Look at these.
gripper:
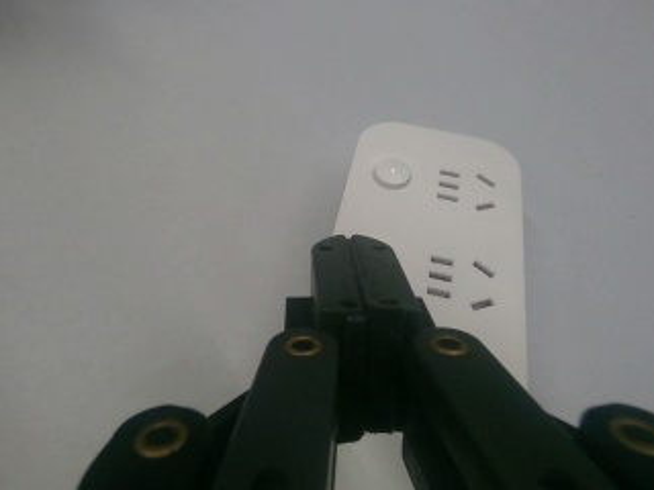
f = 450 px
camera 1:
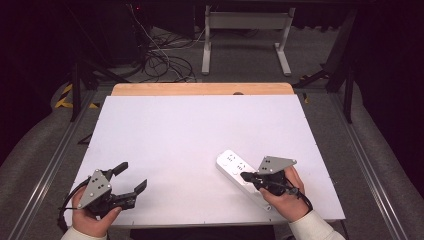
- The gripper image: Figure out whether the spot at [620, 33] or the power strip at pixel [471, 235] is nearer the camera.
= power strip at pixel [471, 235]
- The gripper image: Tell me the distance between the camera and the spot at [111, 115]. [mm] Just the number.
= 227
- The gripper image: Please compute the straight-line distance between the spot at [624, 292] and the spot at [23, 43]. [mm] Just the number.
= 344
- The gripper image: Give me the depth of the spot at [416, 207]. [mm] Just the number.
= 166
